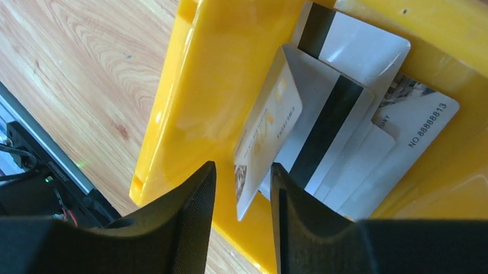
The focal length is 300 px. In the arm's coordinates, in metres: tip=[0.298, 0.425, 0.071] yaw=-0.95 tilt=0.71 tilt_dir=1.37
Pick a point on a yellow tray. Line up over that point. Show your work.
Yellow tray: pixel (478, 176)
Spot straight below the gripper: (249, 164)
Gap right in the image ≈ 0.100 m
Gap up in the image ≈ 0.004 m
Image right, in the arm's axes = (cos(yaw), sin(yaw)) = (cos(-0.95), sin(-0.95)) = (0.582, -0.813)
Image up, in the arm's axes = (-sin(yaw), cos(yaw)) = (0.813, 0.582)
Move = gap right × image right + gap up × image up = 0.100 × (0.582, -0.813) + 0.004 × (0.813, 0.582) = (0.061, -0.079) m
Target = tip + move = (0.298, 0.425) + (0.061, -0.079) = (0.359, 0.346) m
Distance to move = √(0.061² + (-0.079)²) = 0.100 m
Already lined up (within 0.02 m)? 0.100 ≥ 0.02, so no
